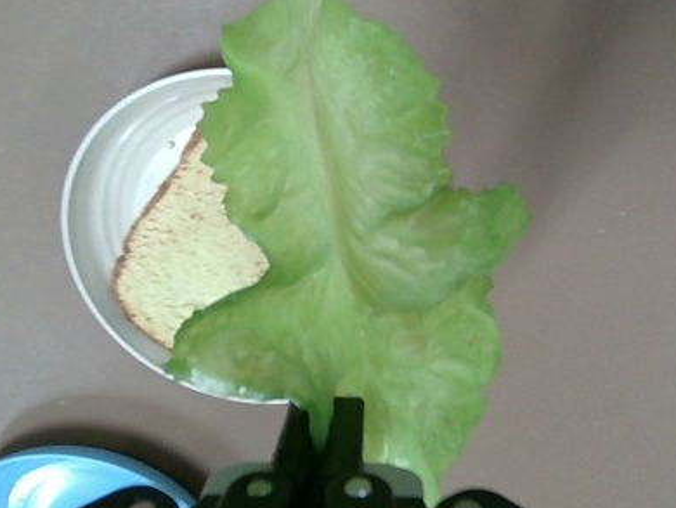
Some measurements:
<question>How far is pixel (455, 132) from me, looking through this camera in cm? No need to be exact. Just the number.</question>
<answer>34</answer>
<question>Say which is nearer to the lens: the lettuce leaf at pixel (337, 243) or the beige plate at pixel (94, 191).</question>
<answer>lettuce leaf</answer>
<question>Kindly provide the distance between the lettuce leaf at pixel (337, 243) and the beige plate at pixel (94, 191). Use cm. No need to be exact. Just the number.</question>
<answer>25</answer>
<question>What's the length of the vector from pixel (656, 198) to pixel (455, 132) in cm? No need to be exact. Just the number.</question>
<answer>11</answer>
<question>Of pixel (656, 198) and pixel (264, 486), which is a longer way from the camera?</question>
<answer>pixel (656, 198)</answer>
